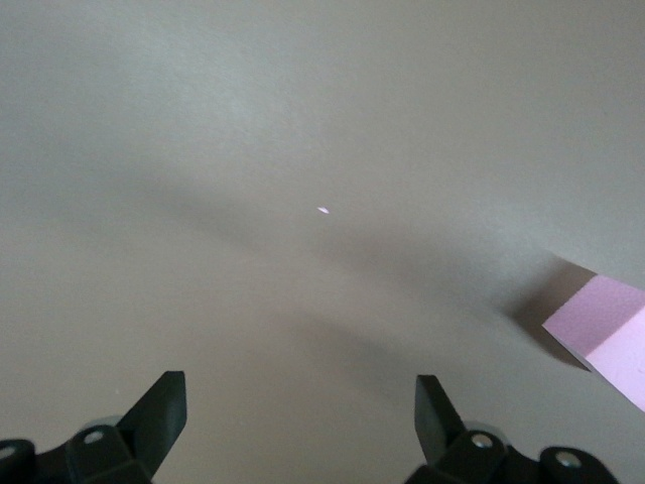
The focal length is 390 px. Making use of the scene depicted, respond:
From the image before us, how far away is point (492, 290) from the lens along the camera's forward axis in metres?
0.31

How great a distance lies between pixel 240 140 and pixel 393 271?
0.16 meters

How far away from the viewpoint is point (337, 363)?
328 mm

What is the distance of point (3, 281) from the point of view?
0.32 metres

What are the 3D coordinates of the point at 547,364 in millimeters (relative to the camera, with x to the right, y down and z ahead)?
(186, 99, 324)

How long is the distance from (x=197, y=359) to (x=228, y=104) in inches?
8.25

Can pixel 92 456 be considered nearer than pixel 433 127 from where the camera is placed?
Yes

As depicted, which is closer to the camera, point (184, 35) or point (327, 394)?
point (184, 35)

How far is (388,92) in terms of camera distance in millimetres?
289

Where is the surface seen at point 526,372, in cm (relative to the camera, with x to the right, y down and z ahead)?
(16.9, 10.6, 32.6)

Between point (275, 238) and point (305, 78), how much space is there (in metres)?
0.12

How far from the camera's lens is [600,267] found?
0.31 meters

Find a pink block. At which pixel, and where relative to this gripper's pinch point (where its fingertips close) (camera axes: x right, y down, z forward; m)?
(605, 327), offset (0.203, -0.007, 0.102)

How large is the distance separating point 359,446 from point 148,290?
8.85 inches

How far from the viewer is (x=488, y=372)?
327mm

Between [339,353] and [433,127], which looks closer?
[433,127]

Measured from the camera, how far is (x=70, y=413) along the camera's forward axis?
0.34 metres

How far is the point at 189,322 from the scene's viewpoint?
325 mm
